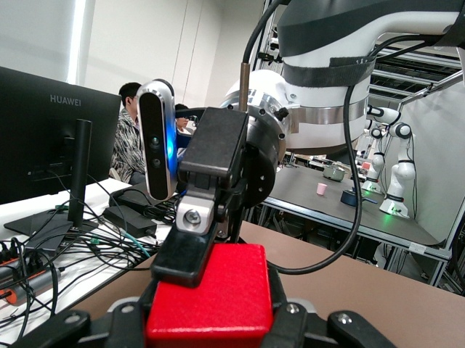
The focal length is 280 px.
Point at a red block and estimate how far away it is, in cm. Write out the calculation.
Location: (225, 313)
Endpoints: (155, 295), (269, 295)
Apparent size = 269 - 155 = 114 px
True size ≈ 4.9 cm
Distance = focal length · true size / apparent size = 280 · 4.9 / 114 = 12.0 cm
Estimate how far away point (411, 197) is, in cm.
230.8
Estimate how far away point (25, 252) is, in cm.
57.4
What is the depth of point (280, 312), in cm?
11.2
